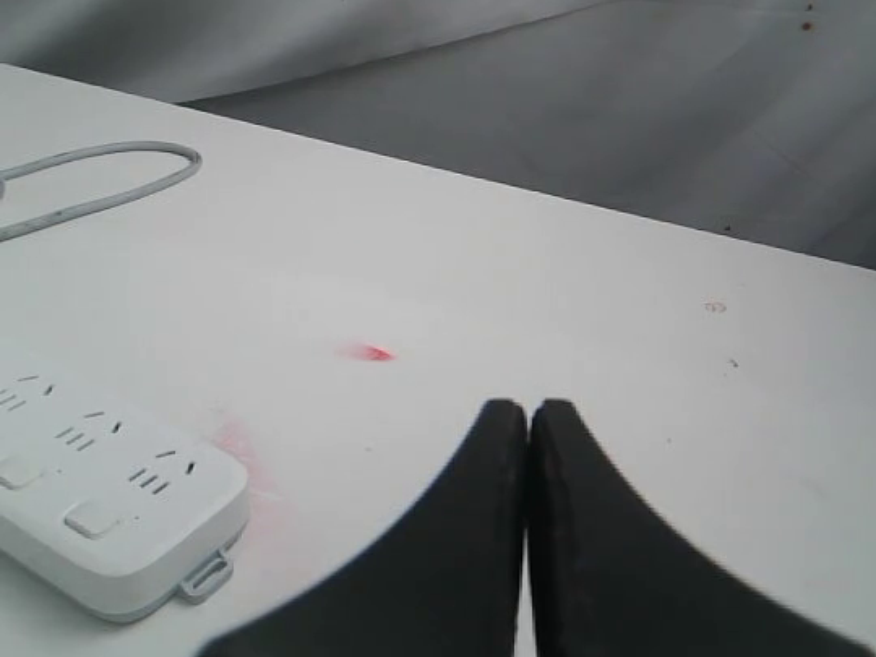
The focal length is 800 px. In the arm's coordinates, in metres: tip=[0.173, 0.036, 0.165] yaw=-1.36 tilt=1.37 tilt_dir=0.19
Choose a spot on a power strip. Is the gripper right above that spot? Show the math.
Power strip: pixel (124, 510)
Spot straight below the gripper: below the picture
Error right in the picture ≈ -0.118 m
Error up in the picture ≈ 0.111 m
Picture right, in the arm's axes = (cos(yaw), sin(yaw)) = (cos(-1.36), sin(-1.36)) = (0.209, -0.978)
Picture up, in the arm's axes = (-sin(yaw), cos(yaw)) = (0.978, 0.209)
Move = error right * picture right + error up * picture up = -0.118 * (0.209, -0.978) + 0.111 * (0.978, 0.209) = (0.084, 0.139) m
New position = tip + move = (0.173, 0.036) + (0.084, 0.139) = (0.257, 0.175) m
Distance to move = sqrt(0.084^2 + 0.139^2) = 0.162 m
Lined up (within 0.02 m)? 0.162 >= 0.02, so no
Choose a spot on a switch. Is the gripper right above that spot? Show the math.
Switch: pixel (91, 518)
Spot straight below the gripper: below the picture
Error right in the picture ≈ -0.127 m
Error up in the picture ≈ 0.106 m
Picture right, in the arm's axes = (cos(yaw), sin(yaw)) = (cos(-1.36), sin(-1.36)) = (0.209, -0.978)
Picture up, in the arm's axes = (-sin(yaw), cos(yaw)) = (0.978, 0.209)
Move = error right * picture right + error up * picture up = -0.127 * (0.209, -0.978) + 0.106 * (0.978, 0.209) = (0.077, 0.146) m
New position = tip + move = (0.173, 0.036) + (0.077, 0.146) = (0.250, 0.182) m
Distance to move = sqrt(0.077^2 + 0.146^2) = 0.165 m
Lined up (within 0.02 m)? 0.165 >= 0.02, so no
